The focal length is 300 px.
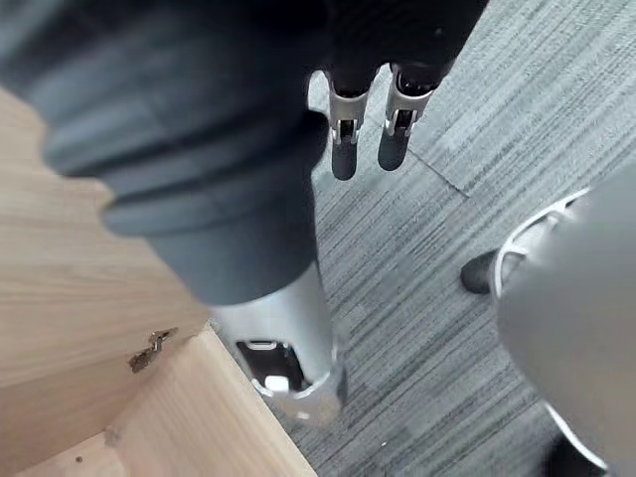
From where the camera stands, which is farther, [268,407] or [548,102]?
[268,407]

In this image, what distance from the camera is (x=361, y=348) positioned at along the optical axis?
601 millimetres

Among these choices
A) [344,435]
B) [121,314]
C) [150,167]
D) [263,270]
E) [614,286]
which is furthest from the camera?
[344,435]

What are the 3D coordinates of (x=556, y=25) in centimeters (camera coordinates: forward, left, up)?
(51.7, -43.1, 39.3)

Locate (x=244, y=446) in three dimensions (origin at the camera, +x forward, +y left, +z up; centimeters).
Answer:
(60.6, 12.8, -39.4)

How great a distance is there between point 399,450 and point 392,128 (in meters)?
0.602

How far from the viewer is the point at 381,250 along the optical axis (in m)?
0.600

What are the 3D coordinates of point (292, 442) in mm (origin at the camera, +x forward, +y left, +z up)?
(635, 34, -404)

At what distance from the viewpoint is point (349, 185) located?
631 millimetres

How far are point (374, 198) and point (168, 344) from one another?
1.667 feet

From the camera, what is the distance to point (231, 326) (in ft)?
0.408

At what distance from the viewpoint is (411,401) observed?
56.4 centimetres

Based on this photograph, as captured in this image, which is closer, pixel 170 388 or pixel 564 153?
pixel 564 153

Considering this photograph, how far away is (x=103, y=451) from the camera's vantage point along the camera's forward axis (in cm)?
69.4

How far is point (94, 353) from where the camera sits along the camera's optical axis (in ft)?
1.517

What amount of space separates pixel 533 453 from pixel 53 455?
2.933 feet

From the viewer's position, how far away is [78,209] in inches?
12.17

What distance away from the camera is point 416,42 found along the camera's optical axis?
7.0 cm

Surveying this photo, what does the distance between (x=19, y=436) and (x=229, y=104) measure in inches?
27.09

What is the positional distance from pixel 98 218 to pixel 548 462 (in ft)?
2.444

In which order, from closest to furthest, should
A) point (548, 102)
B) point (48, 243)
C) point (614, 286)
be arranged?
point (614, 286) < point (48, 243) < point (548, 102)

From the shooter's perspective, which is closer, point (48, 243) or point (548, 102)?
point (48, 243)

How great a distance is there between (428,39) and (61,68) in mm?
71
